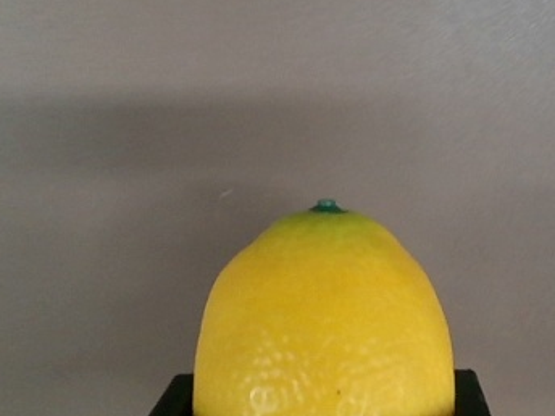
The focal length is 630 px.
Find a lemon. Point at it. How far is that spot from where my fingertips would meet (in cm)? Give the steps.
Where the fingertips would meet: pixel (324, 399), depth: about 16.4 cm
Lemon: pixel (323, 386), depth: about 12.0 cm
Forward = object depth - fingertip depth = 12.0 - 16.4 = -4.4 cm
Right of the fingertips: about 0.3 cm
Down from the fingertips: about -1.9 cm
Total distance = sqrt(forward^2 + right^2 + down^2) = sqrt((-4.4)^2 + 0.3^2 + (-1.9)^2) = 4.8 cm
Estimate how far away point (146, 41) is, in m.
0.24
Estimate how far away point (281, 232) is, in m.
0.15
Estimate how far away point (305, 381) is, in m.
0.12
